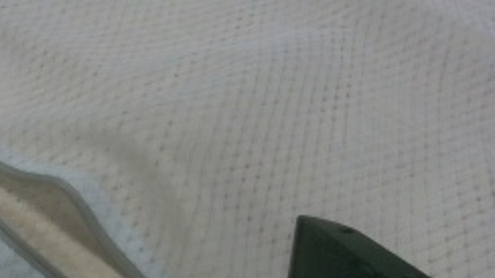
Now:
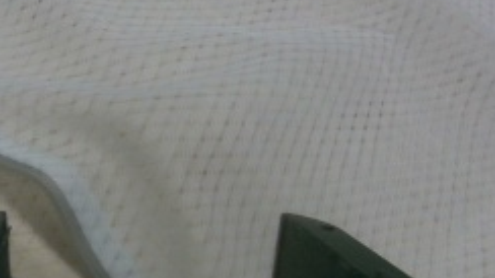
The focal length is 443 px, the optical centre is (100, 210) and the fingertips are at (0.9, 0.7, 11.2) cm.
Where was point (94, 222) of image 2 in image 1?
[106, 212]
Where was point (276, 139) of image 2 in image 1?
[251, 127]
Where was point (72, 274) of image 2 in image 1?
[95, 259]
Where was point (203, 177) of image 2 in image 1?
[189, 163]
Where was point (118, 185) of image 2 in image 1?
[123, 181]
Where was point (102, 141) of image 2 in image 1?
[105, 149]
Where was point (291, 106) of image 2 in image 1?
[260, 99]
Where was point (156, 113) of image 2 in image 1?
[146, 122]
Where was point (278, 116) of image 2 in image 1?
[250, 109]
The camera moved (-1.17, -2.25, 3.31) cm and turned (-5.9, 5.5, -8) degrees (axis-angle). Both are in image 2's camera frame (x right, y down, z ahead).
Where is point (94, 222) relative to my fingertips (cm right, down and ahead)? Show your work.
Same point in image 1: (106, 212)
Lens distortion: small
Corrected for the turn = (106, 212) rotated by (5.9, -5.5, 8) degrees = (66, 164)
Parallax in y = 164 − 222 = -58 px
Pixels from centre = 164 − 210 = -46 px
Depth = (focal length × move down − pixels from centre × move ahead) / parallax = (443 × (-2.25) − (-46) × 3.31) / (-58) = (-996.75 − (-152.26)) / (-58) = -844.49 / (-58) = 14.6 cm
Right of the camera = (x − centre x) × depth / focal length = (94 − 100) × 14.6 / 443 = -0.2 cm
Down from the camera = (y − centre y) × depth / focal length = (222 − 210) × 14.6 / 443 = 0.4 cm
Offset = (right, down, depth) − fingertips = (-0.2, 0.4, 14.6) − (0.9, 0.7, 11.2) = (-1.1, -0.3, 3.4) cm
Would the fingertips close on that exact spot? no
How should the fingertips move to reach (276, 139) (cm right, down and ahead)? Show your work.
Same point in image 1: (251, 127)
Lens distortion: small
Corrected for the turn = (251, 127) rotated by (5.9, -5.5, 8) degrees = (221, 101)
Parallax in x = 221 − 276 = -55 px
Pixels from centre = 221 − 100 = 121 px
Depth = (focal length × move right − pixels from centre × move ahead) / parallax = (443 × (-1.17) − 121 × 3.31) / (-55) = (-518.31 − 400.51) / (-55) = -918.82 / (-55) = 16.7 cm
Right of the camera = (x − centre x) × depth / focal length = (276 − 100) × 16.7 / 443 = 6.6 cm
Down from the camera = (y − centre y) × depth / focal length = (139 − 210) × 16.7 / 443 = -2.7 cm
Offset = (right, down, depth) − fingertips = (6.6, -2.7, 16.7) − (0.9, 0.7, 11.2) = (5.7, -3.4, 5.5) cm
Would the fingertips close on that exact spot? no
